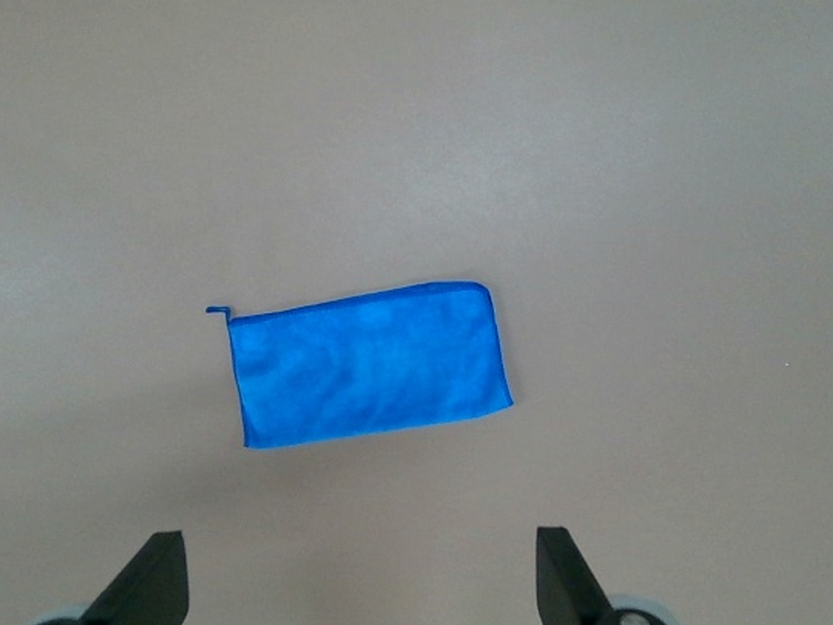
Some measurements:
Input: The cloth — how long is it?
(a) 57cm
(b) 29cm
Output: (b) 29cm
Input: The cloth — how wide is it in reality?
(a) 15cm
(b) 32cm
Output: (a) 15cm
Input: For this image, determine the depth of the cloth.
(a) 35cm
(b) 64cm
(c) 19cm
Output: (b) 64cm
